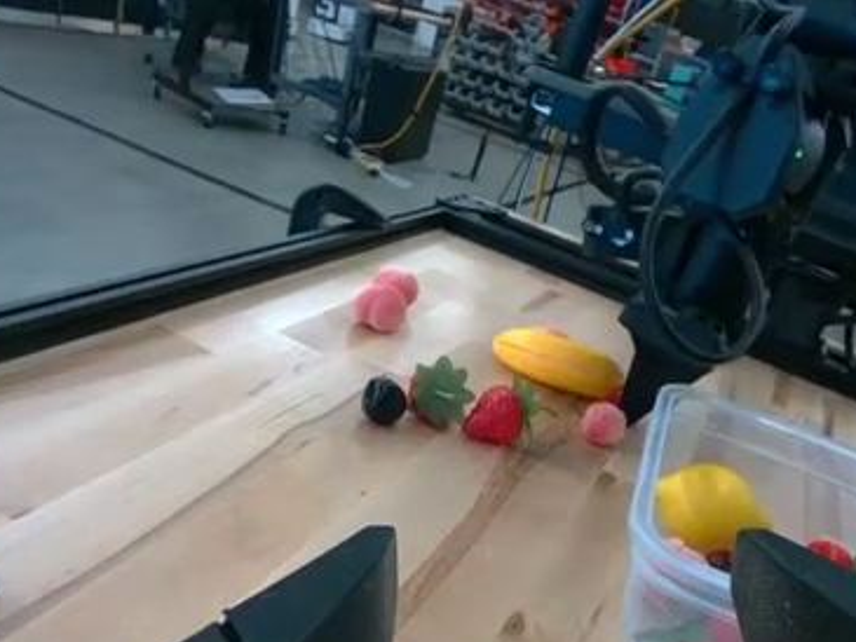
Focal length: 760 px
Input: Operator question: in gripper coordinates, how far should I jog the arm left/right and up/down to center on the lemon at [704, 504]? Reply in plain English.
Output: Move 9.3 cm to the right and 11.2 cm down.
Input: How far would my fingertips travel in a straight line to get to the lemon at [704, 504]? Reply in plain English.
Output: My estimate: 29.1 cm.
